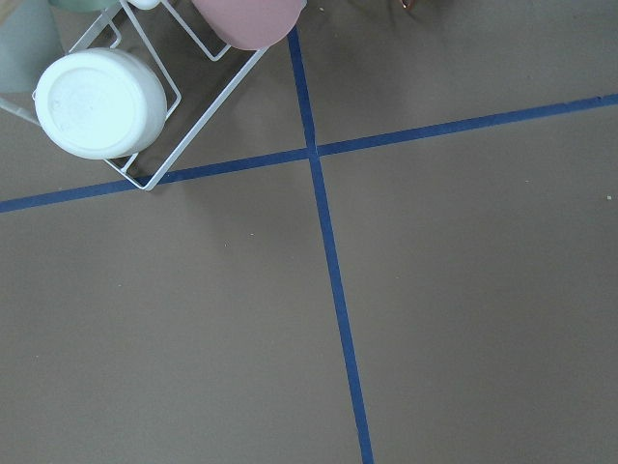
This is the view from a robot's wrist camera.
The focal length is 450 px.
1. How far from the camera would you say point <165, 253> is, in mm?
409 millimeters.
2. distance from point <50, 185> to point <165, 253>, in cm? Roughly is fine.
12 centimeters.
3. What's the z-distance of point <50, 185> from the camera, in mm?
409 millimeters.
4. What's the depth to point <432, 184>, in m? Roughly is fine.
0.41 meters.
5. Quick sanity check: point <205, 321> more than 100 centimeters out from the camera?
No.
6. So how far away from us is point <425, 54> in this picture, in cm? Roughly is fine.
41 centimeters.
